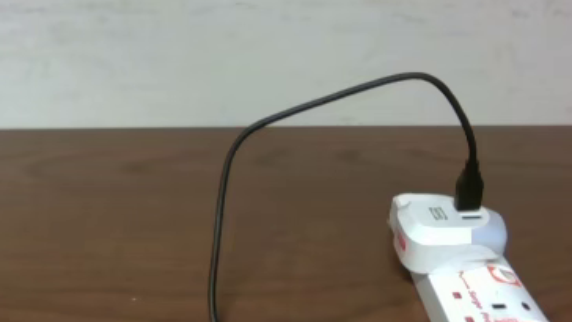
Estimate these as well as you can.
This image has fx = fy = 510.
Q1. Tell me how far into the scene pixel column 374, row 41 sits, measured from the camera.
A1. Around 58.7 centimeters.

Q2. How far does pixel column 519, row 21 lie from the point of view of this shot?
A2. Around 58.6 centimeters.

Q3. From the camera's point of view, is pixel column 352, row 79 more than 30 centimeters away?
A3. Yes.

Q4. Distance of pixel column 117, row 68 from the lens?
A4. Around 58.2 centimeters.

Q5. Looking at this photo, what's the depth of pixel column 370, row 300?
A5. Around 34.1 centimeters.

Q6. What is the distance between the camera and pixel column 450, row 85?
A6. Around 61.4 centimeters.

